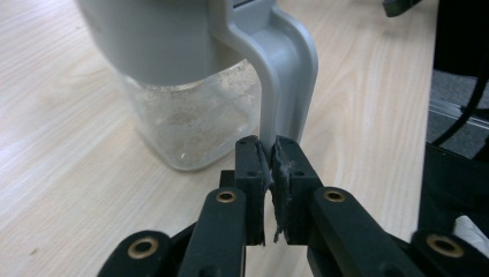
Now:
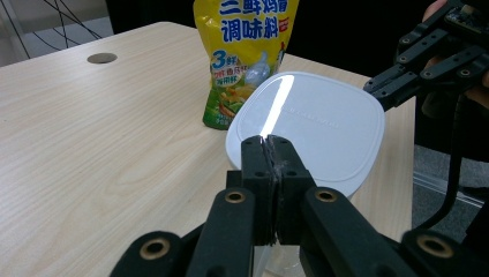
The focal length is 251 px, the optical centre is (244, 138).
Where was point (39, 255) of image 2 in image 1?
out of view
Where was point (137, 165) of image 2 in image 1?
[95, 57]
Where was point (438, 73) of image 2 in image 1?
out of view
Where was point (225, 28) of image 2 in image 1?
out of view
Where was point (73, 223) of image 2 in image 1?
[14, 116]
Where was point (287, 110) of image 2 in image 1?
out of view
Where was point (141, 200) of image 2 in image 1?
[99, 91]
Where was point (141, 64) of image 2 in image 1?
out of view
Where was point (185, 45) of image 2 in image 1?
out of view
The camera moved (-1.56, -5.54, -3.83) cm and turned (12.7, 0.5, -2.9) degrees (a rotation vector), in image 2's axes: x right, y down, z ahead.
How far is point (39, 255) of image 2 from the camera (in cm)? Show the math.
Same point in image 1: out of view, so can't triangulate
Depth ~ 18.5 cm
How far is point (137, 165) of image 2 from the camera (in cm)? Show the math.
Same point in image 1: (95, 57)
Lens distortion: small
Without the rotation = (95, 57) rotated by (-12.7, -0.5, 2.9) degrees = (102, 108)
Parallax in y = 108 - 165 = -57 px
Pixels from centre = 108 - 138 = -30 px
Depth = (focal length * move down - pixels from centre * move ahead) / parallax = (251 * (-5.54) - (-30) * (-3.83)) / (-57) = (-1390.54 - 114.9) / (-57) = -1505.44 / (-57) = 26.4 cm
